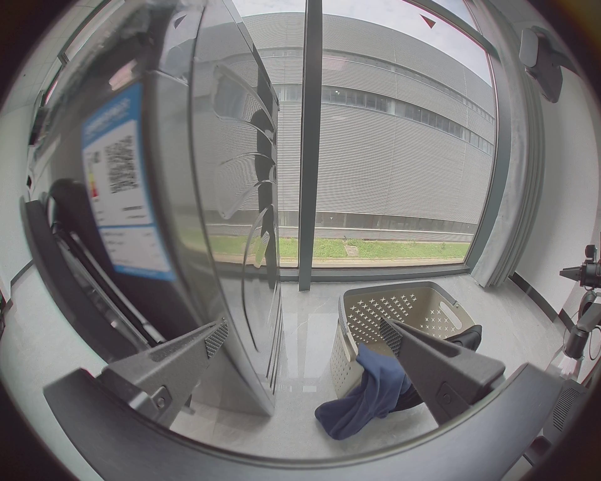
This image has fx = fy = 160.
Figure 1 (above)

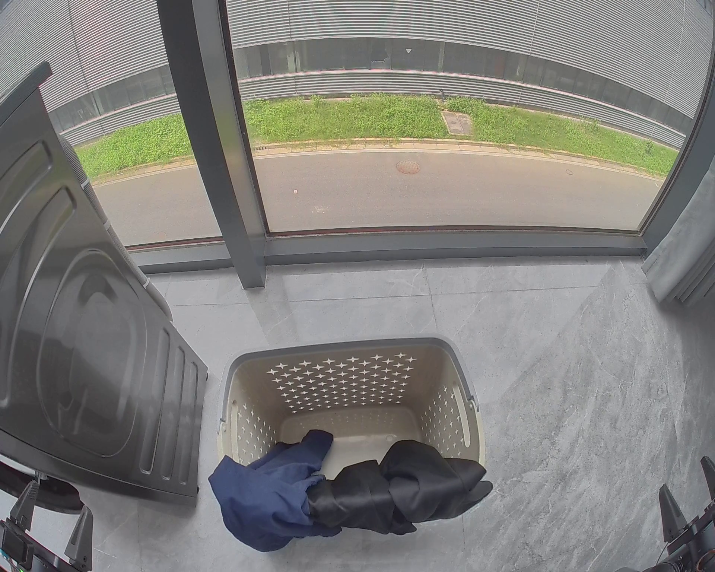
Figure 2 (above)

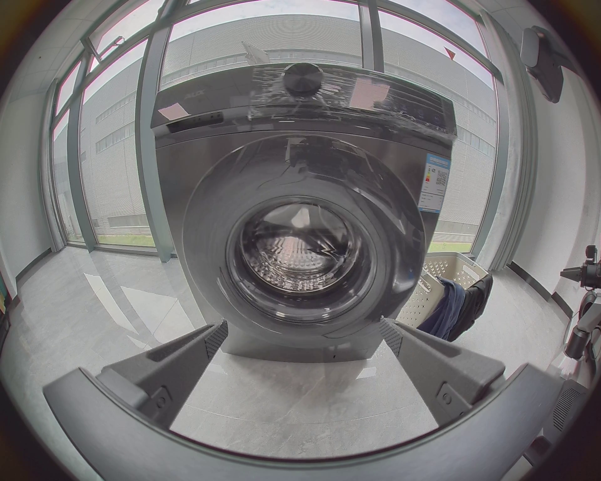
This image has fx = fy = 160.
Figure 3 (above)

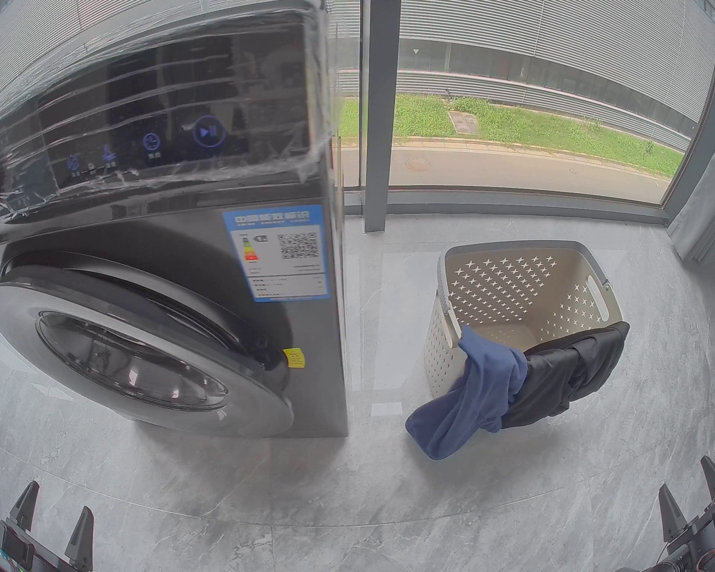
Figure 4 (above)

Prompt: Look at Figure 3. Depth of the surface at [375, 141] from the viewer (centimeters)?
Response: The surface at [375, 141] sits about 22.1 centimeters away.

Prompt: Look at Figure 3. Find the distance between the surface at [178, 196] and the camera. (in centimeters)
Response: The surface at [178, 196] sits about 27.2 centimeters away.

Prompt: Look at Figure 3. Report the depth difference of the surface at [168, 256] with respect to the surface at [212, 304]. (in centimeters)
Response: 76.5 centimeters farther.

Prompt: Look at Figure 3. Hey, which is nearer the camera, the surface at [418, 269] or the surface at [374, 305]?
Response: I'd say the surface at [418, 269].

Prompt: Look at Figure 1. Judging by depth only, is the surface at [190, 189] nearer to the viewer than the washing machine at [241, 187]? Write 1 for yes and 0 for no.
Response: 1

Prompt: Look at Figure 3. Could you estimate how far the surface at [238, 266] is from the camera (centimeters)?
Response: It's 35.4 centimeters away.

